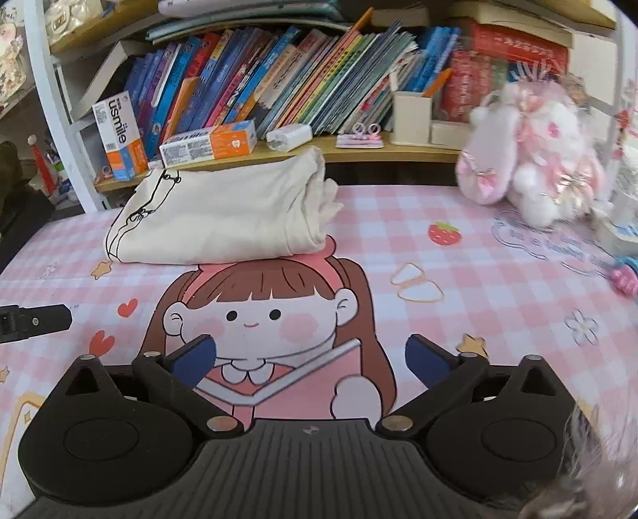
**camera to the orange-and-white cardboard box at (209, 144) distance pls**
397 mm

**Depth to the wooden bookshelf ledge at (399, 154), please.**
371 mm

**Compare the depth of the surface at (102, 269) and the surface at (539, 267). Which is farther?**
the surface at (102, 269)

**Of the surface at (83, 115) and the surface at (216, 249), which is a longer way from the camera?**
the surface at (83, 115)

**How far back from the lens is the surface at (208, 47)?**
343 mm

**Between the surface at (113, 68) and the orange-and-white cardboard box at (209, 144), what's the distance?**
231 mm

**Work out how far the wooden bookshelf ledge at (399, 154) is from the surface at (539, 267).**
231 mm

